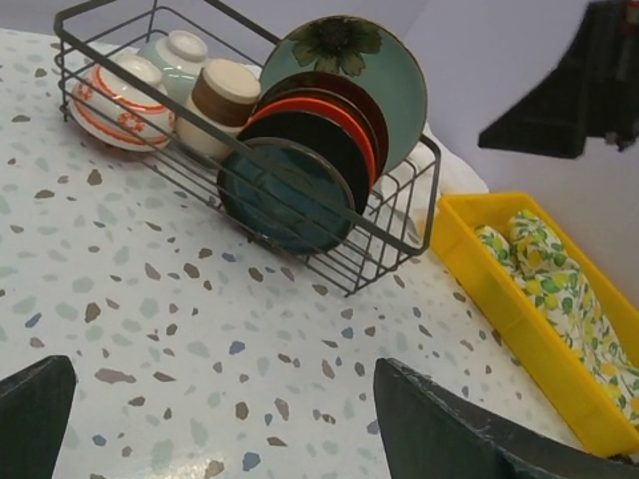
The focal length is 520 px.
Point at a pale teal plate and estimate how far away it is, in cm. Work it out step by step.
Position in the image: (344, 45)
Edge pixels: (289, 36), (423, 125)
Size in the image = sqrt((423 - 289)**2 + (125 - 36)**2) = 161 px
Real size ~ 18.2 cm
Distance = focal length * real size / size in the image = 520 * 18.2 / 161 = 58.8 cm
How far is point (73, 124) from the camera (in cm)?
55.6
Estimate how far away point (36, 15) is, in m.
0.639
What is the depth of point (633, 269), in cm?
73.6
